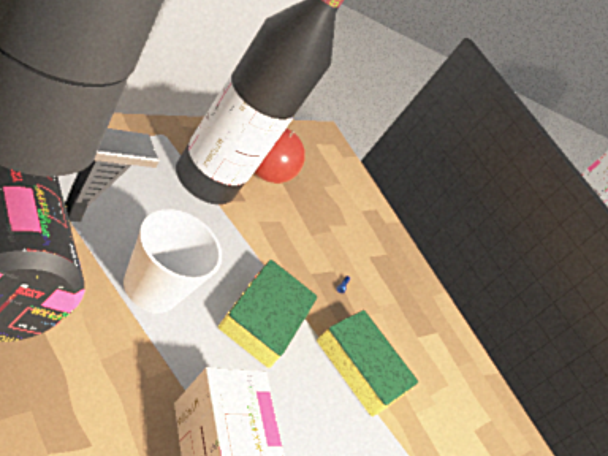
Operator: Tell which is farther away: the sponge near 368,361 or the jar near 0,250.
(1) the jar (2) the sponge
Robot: 2
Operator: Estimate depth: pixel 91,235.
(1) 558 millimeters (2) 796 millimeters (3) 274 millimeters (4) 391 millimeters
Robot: 2
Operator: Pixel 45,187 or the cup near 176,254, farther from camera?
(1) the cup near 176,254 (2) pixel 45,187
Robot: 1
